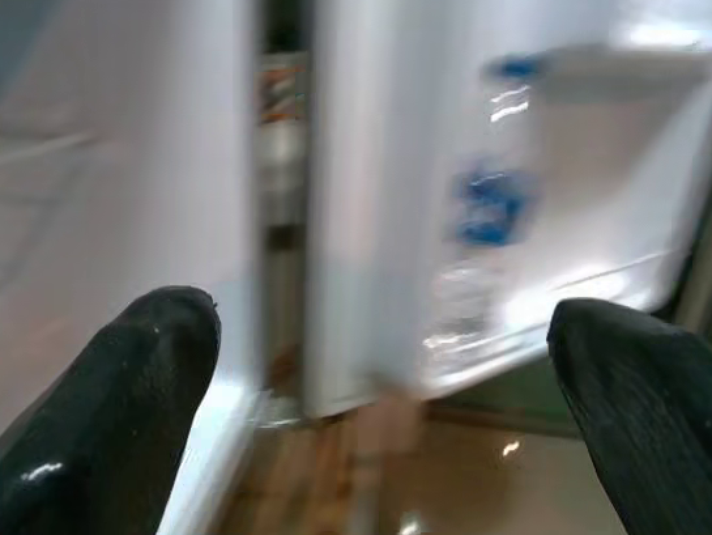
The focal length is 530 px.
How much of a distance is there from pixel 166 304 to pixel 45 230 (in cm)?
32.3

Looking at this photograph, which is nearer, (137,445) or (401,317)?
(137,445)

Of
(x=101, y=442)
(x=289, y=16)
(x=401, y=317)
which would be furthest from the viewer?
(x=401, y=317)

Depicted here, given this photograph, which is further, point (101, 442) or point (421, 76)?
point (421, 76)

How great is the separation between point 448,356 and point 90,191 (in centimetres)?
26.0

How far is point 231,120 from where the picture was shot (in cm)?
31.0

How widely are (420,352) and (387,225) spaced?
0.299 ft

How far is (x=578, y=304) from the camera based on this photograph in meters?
0.097

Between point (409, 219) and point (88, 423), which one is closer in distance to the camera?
point (88, 423)

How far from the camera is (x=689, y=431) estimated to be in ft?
0.209

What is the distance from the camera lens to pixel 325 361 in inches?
14.72

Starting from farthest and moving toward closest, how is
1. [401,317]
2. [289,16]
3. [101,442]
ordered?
[401,317], [289,16], [101,442]

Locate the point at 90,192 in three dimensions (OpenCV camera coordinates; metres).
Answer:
(-0.170, -0.048, 0.337)

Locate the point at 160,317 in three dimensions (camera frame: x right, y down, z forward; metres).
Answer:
(-0.030, 0.008, 0.080)

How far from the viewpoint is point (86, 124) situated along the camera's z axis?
0.318m

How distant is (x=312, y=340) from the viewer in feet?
1.205

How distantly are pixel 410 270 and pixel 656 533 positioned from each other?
0.267 meters

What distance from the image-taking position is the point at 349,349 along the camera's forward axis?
0.369m

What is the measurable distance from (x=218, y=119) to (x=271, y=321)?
5.45 inches

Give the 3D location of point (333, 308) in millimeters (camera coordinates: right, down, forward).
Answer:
(-15, 27, 353)

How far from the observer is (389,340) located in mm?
360

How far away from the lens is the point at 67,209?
1.128 feet

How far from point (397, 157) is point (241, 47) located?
4.18 inches
